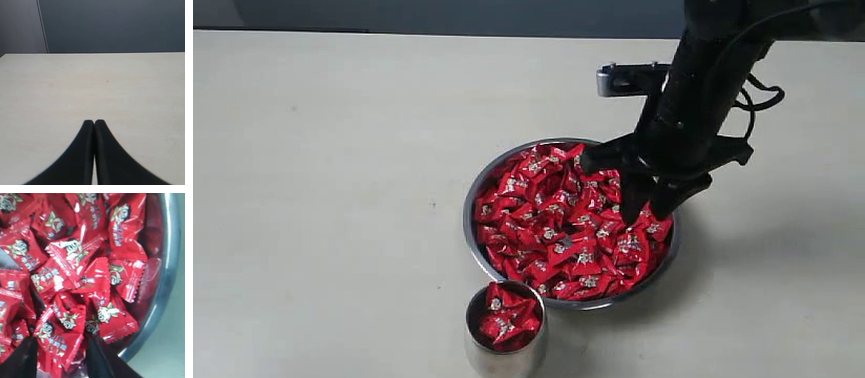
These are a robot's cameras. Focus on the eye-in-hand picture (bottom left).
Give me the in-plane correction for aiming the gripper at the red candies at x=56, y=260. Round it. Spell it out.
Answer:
left by zero centimetres, then up by four centimetres
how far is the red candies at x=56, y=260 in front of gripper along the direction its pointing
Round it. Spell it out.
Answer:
five centimetres
